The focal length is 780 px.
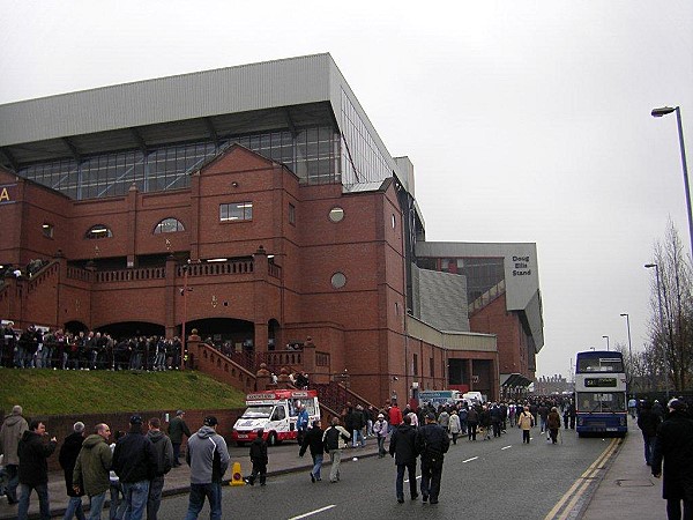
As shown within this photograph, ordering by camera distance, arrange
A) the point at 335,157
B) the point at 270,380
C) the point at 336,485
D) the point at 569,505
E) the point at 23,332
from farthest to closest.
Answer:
the point at 335,157 → the point at 270,380 → the point at 23,332 → the point at 336,485 → the point at 569,505

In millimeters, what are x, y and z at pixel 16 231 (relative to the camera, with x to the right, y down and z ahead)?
(-20657, -1773, 49031)

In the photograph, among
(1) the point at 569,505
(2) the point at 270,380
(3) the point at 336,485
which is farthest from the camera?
(2) the point at 270,380

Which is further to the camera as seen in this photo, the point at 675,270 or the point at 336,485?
the point at 675,270

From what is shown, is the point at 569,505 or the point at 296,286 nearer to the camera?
the point at 569,505

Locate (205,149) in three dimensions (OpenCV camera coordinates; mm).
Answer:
(-11191, -8724, 61906)

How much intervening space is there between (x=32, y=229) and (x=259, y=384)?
2204 centimetres

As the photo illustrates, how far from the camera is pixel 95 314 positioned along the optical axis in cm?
4706

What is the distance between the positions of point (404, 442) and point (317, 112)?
45.2 m

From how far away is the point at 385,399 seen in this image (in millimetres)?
49062

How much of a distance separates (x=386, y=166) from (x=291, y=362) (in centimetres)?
3792

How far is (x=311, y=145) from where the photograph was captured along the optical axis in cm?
5878

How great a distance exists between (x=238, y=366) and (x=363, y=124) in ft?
113

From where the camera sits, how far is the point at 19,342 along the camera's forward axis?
85.1 ft

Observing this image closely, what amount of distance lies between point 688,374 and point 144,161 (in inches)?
1737

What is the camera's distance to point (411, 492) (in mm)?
16047

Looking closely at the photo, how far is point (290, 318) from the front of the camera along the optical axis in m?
49.0

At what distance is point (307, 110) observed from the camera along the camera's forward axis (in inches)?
2288

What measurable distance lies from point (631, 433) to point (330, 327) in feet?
59.1

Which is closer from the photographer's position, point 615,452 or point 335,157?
point 615,452

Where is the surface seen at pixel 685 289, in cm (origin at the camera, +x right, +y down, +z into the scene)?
(2046, 178, 4725)

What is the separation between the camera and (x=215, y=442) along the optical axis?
39.0 ft

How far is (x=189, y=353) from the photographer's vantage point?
38.5 metres
